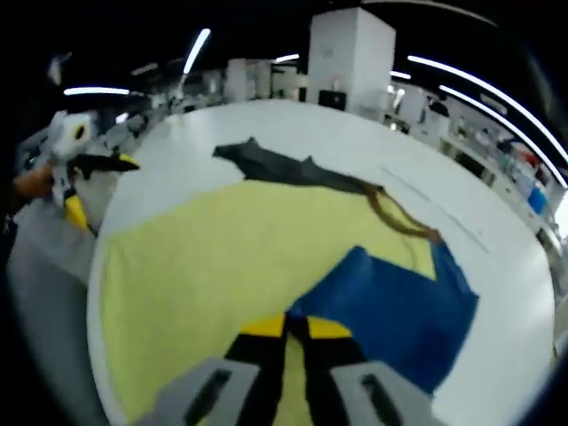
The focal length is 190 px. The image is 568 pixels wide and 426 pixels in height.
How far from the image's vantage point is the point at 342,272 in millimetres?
159

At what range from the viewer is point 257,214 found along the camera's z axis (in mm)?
226

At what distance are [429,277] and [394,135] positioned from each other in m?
0.776

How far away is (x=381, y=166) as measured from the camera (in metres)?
0.374

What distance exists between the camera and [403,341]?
0.380 feet

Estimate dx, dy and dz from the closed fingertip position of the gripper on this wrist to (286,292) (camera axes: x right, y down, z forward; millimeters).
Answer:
(-15, -1, 27)

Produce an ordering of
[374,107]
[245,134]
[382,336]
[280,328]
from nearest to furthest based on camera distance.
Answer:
[280,328] < [382,336] < [245,134] < [374,107]

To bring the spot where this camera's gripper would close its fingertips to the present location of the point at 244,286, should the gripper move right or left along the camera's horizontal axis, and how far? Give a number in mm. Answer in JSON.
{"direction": "left", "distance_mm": 53}

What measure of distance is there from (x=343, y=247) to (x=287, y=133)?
0.448m

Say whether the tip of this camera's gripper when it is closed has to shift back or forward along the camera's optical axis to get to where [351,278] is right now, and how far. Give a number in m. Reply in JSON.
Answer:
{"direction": "forward", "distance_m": 0.028}

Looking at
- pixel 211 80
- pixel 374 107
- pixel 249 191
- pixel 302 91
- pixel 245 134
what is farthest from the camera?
pixel 211 80

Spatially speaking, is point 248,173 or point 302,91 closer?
point 248,173

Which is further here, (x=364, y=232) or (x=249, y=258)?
(x=364, y=232)

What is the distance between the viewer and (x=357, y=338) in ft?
0.402

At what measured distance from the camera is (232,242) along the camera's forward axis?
193 millimetres

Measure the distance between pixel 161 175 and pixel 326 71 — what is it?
2990 millimetres

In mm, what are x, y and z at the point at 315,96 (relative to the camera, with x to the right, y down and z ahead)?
(397, -2178, 2452)

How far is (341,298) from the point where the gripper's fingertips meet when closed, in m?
0.035

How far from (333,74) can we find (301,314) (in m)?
3.071

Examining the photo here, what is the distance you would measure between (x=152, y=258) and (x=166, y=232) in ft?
0.138

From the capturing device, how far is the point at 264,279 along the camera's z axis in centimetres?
16.3

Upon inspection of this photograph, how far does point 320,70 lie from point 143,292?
129.33 inches

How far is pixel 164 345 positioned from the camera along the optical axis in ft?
0.350

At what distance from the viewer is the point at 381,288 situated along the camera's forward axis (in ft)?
0.505

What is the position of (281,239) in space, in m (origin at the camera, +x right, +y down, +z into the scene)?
(-0.010, 0.010, 0.199)

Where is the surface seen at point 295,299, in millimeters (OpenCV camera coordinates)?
(3, 59, 149)

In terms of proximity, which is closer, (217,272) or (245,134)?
(217,272)
